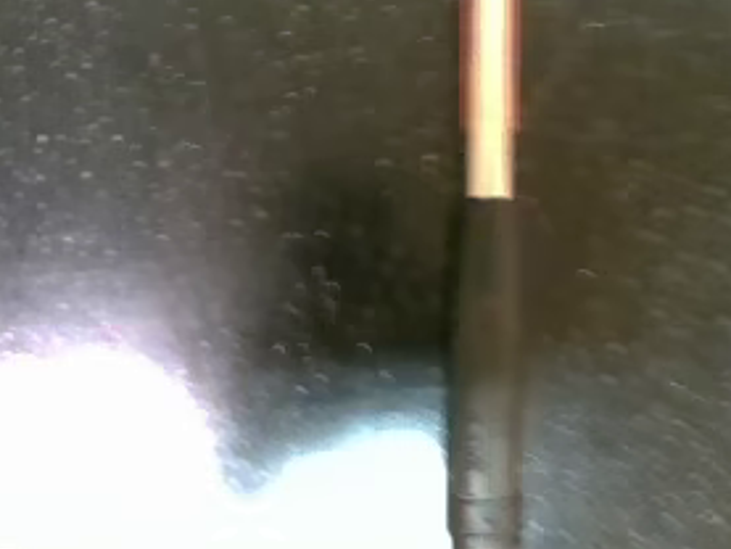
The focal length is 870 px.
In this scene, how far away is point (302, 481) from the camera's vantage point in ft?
0.647

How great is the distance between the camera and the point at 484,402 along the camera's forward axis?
0.612 ft

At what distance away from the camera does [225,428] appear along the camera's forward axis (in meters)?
0.196

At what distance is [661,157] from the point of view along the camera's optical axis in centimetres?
19.6

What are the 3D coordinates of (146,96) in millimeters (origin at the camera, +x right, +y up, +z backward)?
(-46, 38, -192)

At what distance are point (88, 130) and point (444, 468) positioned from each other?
0.355 feet

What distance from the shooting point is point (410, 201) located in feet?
0.640

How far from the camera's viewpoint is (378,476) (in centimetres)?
19.8

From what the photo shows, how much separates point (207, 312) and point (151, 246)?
0.061 ft

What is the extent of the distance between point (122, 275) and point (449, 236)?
72 millimetres

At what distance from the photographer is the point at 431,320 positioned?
0.196 meters

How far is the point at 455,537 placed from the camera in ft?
0.639

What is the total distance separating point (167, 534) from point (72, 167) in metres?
0.083

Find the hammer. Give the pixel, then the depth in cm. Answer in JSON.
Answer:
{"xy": [481, 320], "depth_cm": 18.6}

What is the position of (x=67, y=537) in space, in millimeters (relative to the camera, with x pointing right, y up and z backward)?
(-65, -58, -196)
